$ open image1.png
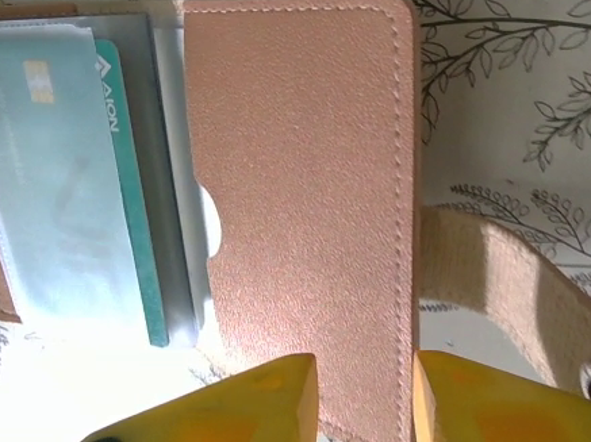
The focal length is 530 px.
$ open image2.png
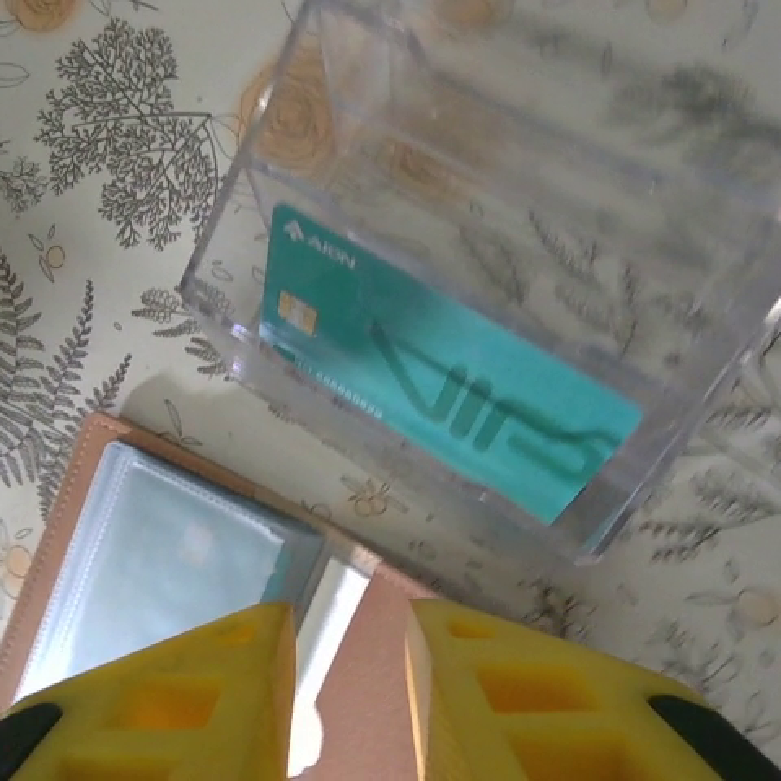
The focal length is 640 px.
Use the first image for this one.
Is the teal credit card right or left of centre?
left
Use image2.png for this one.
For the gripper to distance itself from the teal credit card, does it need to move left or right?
left
